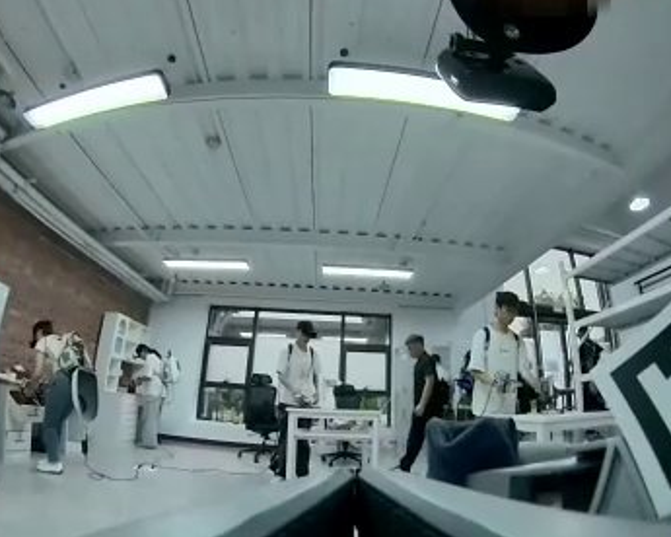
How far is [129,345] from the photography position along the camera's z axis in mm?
4010

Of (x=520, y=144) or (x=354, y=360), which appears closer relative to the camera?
(x=520, y=144)

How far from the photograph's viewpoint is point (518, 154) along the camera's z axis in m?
2.349

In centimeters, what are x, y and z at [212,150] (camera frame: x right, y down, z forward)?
(-110.5, -109.6, 256.9)

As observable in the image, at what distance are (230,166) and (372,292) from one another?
3.261 metres

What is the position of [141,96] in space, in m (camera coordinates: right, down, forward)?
(-1.216, -1.134, 1.606)

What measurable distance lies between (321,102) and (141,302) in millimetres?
4659

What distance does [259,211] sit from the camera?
339.4 cm

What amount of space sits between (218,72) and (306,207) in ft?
5.508

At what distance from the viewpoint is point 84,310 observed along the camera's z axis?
3.382 m

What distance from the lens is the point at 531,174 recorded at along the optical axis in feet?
8.275

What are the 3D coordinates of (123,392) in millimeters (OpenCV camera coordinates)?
(-3004, 1603, 3365)

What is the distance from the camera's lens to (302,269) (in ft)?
15.424

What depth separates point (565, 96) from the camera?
1.745 meters

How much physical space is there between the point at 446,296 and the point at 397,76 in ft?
14.312

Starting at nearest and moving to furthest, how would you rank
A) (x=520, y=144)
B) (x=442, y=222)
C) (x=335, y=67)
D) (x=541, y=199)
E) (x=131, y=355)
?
(x=335, y=67)
(x=520, y=144)
(x=541, y=199)
(x=442, y=222)
(x=131, y=355)

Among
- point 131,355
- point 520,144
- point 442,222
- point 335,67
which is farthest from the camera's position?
point 131,355

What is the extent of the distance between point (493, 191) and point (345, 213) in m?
1.612

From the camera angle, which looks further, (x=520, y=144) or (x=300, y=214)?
(x=300, y=214)

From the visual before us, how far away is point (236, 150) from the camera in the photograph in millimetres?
2593

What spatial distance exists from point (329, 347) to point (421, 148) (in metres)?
3.403

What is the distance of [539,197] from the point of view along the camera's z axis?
277.0 centimetres

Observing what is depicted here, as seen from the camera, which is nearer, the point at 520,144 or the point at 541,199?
the point at 520,144
